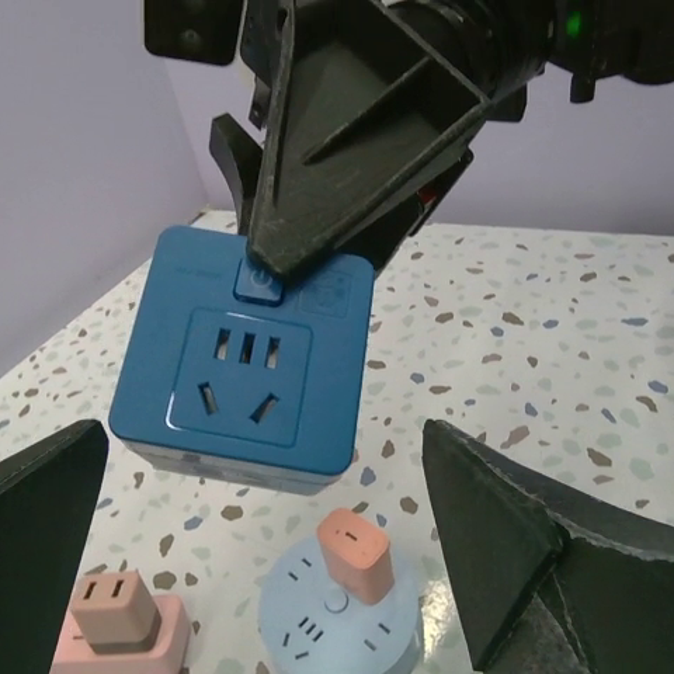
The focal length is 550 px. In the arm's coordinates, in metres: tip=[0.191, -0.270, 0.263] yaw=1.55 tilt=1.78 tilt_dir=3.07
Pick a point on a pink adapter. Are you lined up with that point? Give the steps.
Pink adapter: pixel (120, 631)
Spot straight below the gripper: (262, 431)
Error right in the image ≈ -0.140 m
Error up in the image ≈ 0.057 m, after correcting for the viewing angle (in raw pixels, the point is below the landing spot)
Image right, in the arm's axes = (cos(yaw), sin(yaw)) = (cos(1.55), sin(1.55)) = (0.021, 1.000)
Image up, in the arm's axes = (-sin(yaw), cos(yaw)) = (-1.000, 0.021)
Move = error right · image right + error up · image up = -0.140 · (0.021, 1.000) + 0.057 · (-1.000, 0.021) = (-0.060, -0.139) m
New position = tip + move = (0.191, -0.270) + (-0.060, -0.139) = (0.131, -0.409) m
Distance to move = √((-0.060)² + (-0.139)²) = 0.151 m
Lined up (within 0.02 m)? 0.151 ≥ 0.02, so no
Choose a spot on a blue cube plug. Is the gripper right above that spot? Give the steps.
Blue cube plug: pixel (238, 389)
Spot straight below the gripper: (262, 431)
Error right in the image ≈ 0.000 m
Error up in the image ≈ -0.008 m, after correcting for the viewing angle (in raw pixels, the point is above the landing spot)
Image right, in the arm's axes = (cos(yaw), sin(yaw)) = (cos(1.55), sin(1.55)) = (0.021, 1.000)
Image up, in the arm's axes = (-sin(yaw), cos(yaw)) = (-1.000, 0.021)
Move = error right · image right + error up · image up = 0.000 · (0.021, 1.000) + (-0.008) · (-1.000, 0.021) = (0.008, 0.000) m
New position = tip + move = (0.191, -0.270) + (0.008, 0.000) = (0.199, -0.270) m
Distance to move = √(0.008² + 0.000²) = 0.008 m
Lined up (within 0.02 m)? 0.008 < 0.02, so yes
